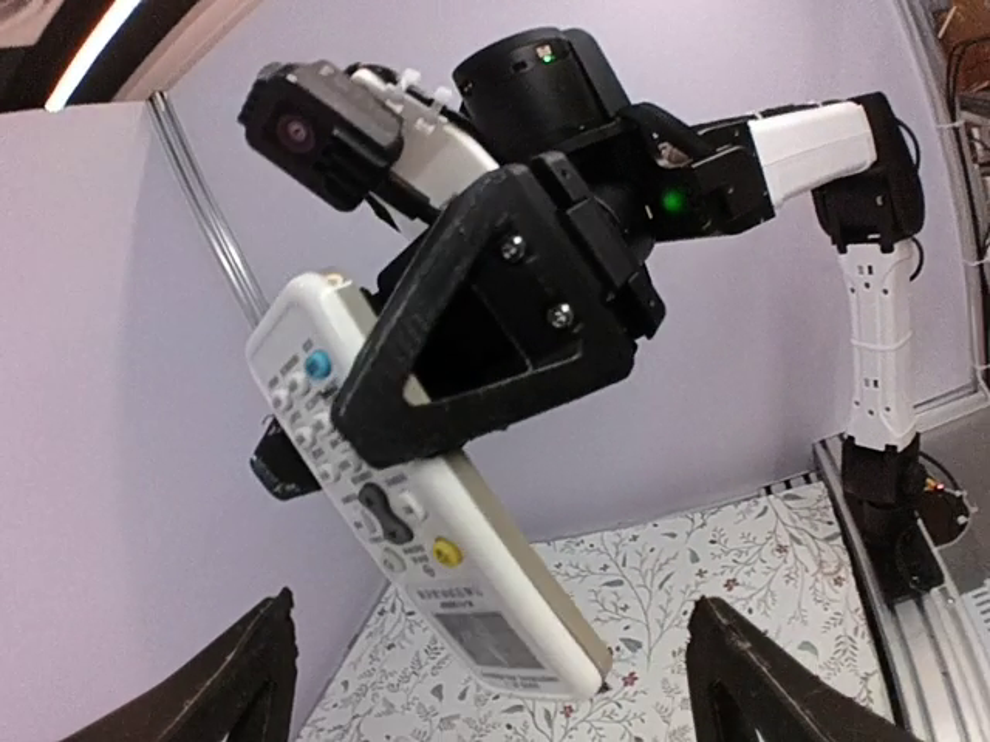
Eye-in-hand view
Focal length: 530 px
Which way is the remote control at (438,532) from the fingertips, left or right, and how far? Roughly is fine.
left 12 millimetres
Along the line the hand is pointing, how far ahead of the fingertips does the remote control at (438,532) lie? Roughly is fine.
26 millimetres
